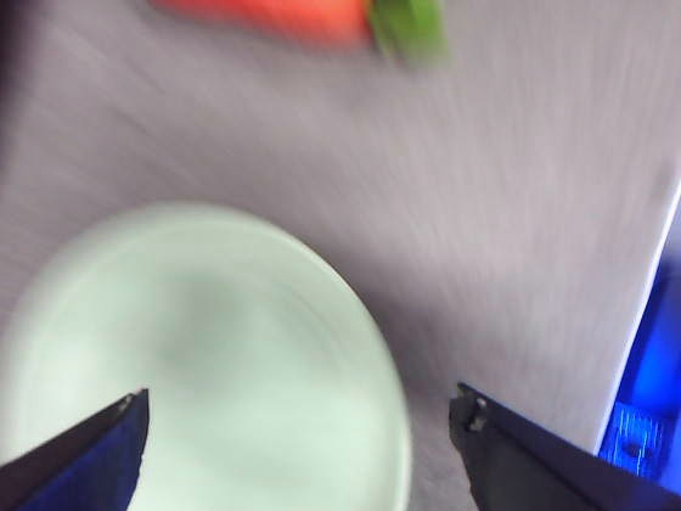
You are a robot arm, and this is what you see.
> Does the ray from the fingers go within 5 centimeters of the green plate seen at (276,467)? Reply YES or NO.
NO
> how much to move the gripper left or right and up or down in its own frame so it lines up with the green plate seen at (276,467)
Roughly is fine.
left by 1 centimeter, then down by 10 centimeters
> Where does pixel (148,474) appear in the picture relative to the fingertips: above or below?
below
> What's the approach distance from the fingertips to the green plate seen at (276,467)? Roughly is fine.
11 centimeters
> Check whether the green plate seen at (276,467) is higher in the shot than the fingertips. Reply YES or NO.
NO
